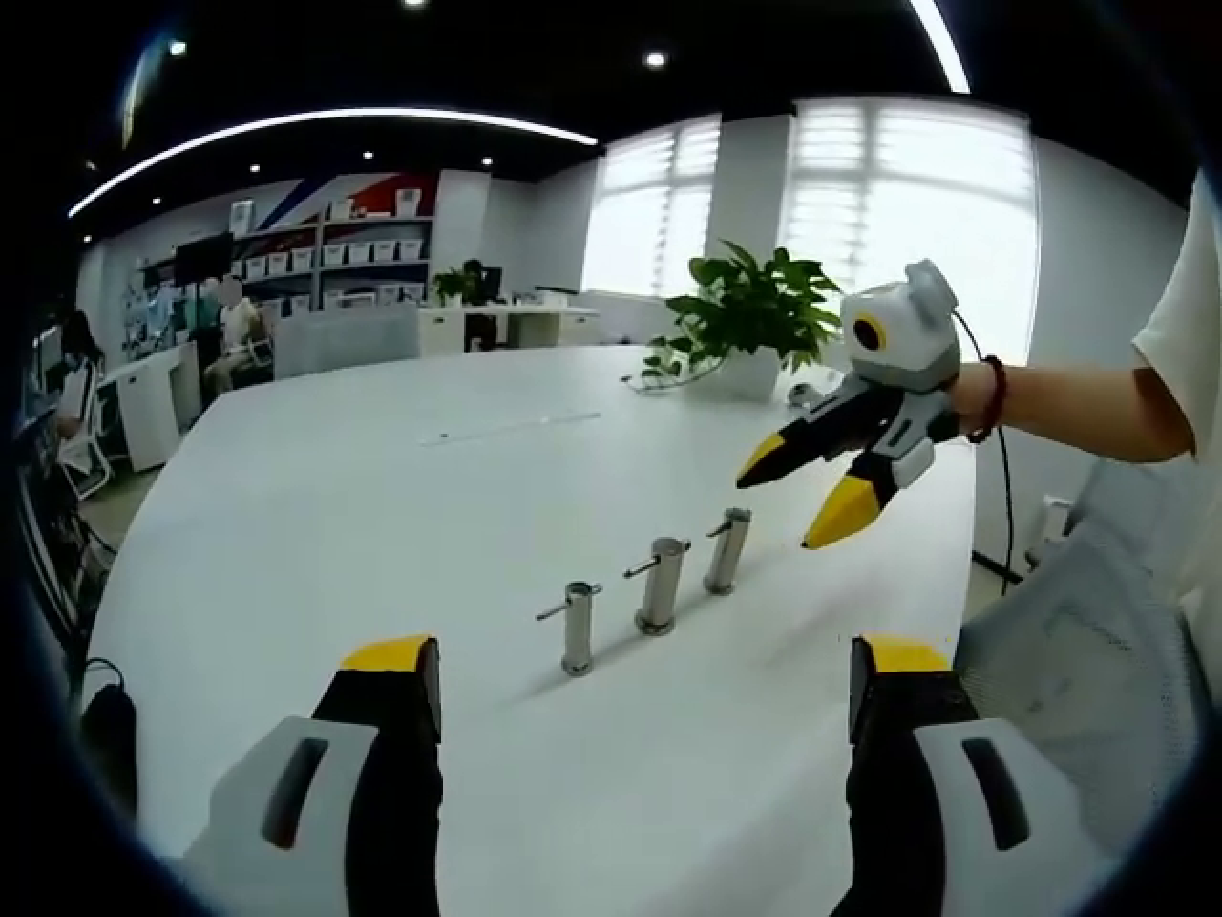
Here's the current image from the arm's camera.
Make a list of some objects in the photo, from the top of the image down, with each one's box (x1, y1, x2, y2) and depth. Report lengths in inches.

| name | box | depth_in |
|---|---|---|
| white window blind | [582, 117, 720, 296] | 127.4 |
| white storage box | [395, 189, 420, 218] | 146.9 |
| green potted plant | [642, 241, 840, 399] | 31.4 |
| white storage box | [372, 241, 397, 264] | 150.6 |
| white storage box | [323, 243, 348, 267] | 131.5 |
| white storage box | [348, 243, 372, 264] | 140.7 |
| metal cylinder with pin | [624, 537, 691, 636] | 9.6 |

